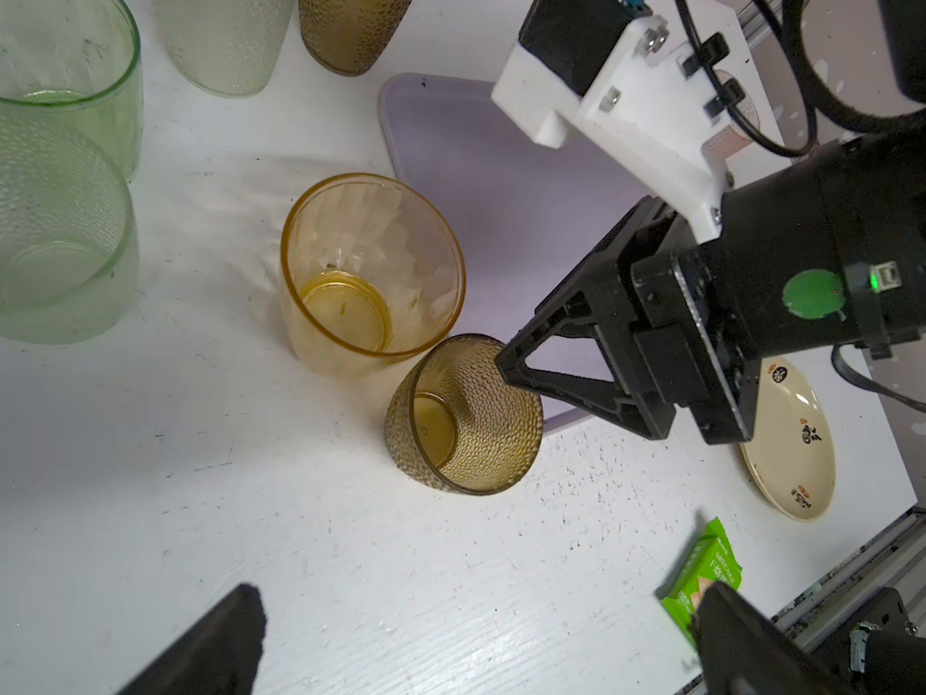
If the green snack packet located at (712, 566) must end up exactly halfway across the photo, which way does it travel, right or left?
left
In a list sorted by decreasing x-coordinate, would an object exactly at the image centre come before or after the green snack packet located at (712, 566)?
after
